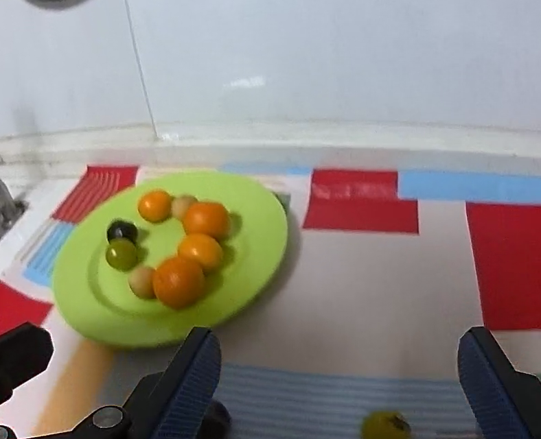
> Estimate the real-world distance between the spot at 367,194 and the dark fruit at 215,422.
0.254 meters
> Estimate the real-world distance between the spot at 330,157 and the yellow-green fruit at 386,433.
0.279 meters
> Estimate the real-world distance between the green plate at 258,254 and the spot at 38,254.
0.238 meters
